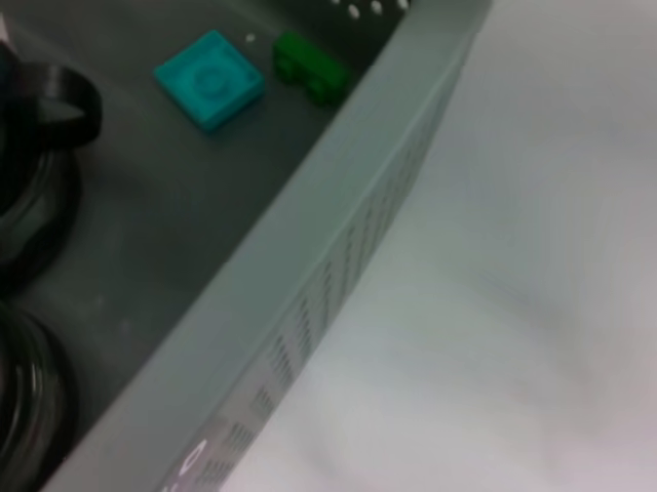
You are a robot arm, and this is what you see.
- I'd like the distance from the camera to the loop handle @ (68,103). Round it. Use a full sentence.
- Relative to the camera, the loop handle @ (68,103) sits at a depth of 0.17 m.
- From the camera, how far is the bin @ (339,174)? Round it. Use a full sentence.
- In camera coordinates, the bin @ (339,174) has a depth of 0.09 m.
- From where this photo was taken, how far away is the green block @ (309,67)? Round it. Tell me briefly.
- The green block @ (309,67) sits 0.25 m from the camera.
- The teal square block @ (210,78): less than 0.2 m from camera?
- No.
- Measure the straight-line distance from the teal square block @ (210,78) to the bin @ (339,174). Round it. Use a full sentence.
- The 3D distance between the teal square block @ (210,78) and the bin @ (339,174) comes to 0.19 m.
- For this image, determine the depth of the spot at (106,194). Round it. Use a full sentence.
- The camera sees the spot at (106,194) at a depth of 0.25 m.
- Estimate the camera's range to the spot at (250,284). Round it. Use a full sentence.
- The camera's distance to the spot at (250,284) comes out to 0.08 m.
